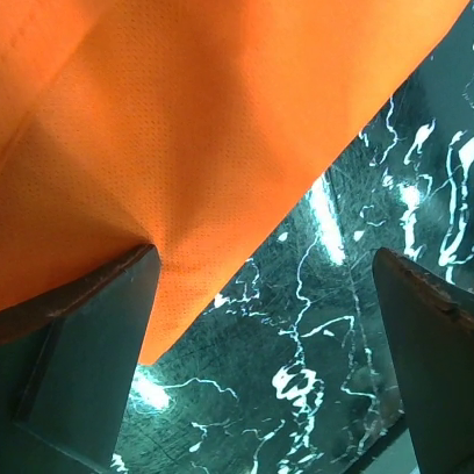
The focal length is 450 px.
- Determine whether the gripper is lined up with the orange cloth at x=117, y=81 to a tolerance of 0.05 metres. Reply YES or NO.
- NO
- Please estimate how far the orange cloth lies ahead of the gripper tips along its pointing axis.
- About 0.017 metres, forward only.
